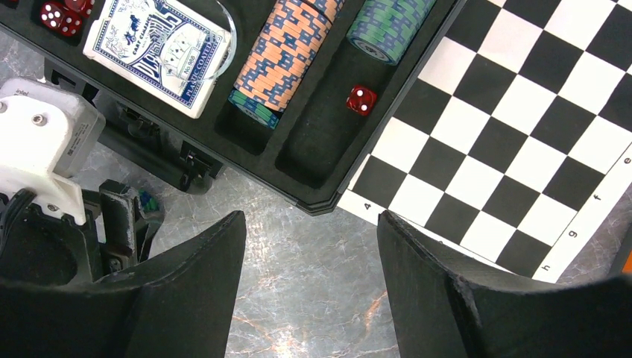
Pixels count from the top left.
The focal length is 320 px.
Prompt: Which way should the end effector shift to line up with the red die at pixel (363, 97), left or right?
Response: I'm going with right.

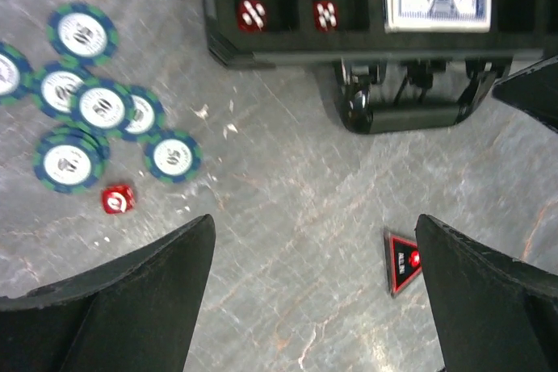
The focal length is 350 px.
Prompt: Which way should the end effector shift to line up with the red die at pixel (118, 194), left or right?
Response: I'm going with left.

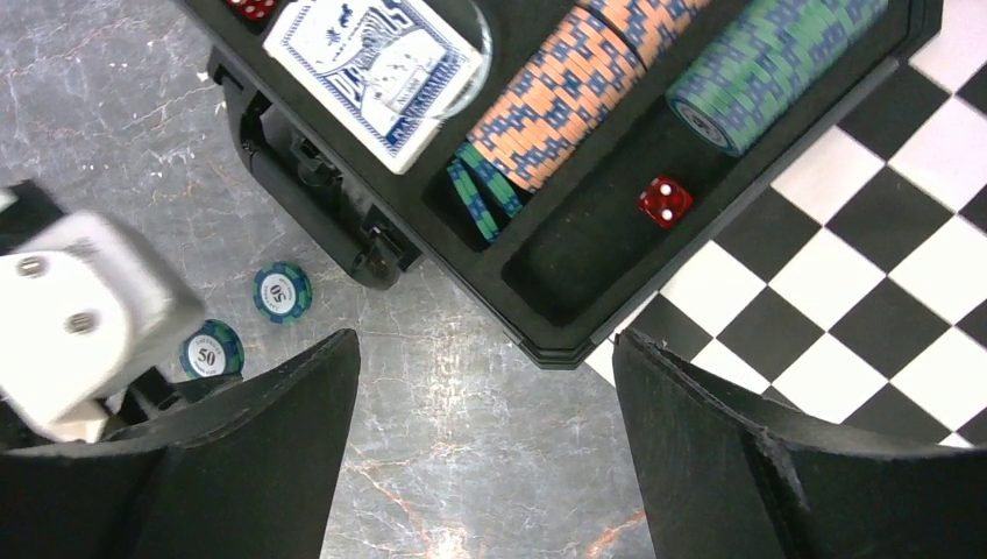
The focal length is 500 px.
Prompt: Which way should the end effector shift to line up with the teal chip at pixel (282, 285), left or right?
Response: I'm going with left.

